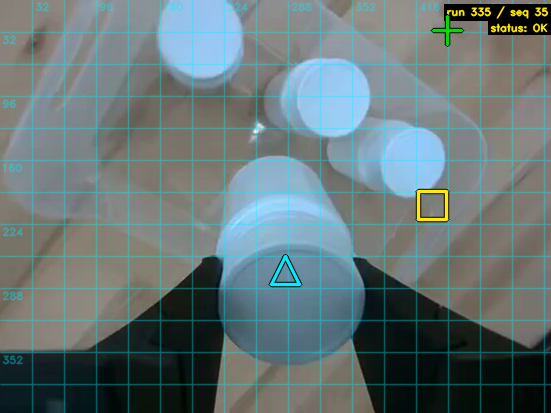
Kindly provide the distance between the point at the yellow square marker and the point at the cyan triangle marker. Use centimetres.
about 23.5 centimetres

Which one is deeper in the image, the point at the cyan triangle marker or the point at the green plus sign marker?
the point at the green plus sign marker

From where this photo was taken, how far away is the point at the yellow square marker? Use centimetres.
about 29.2 centimetres

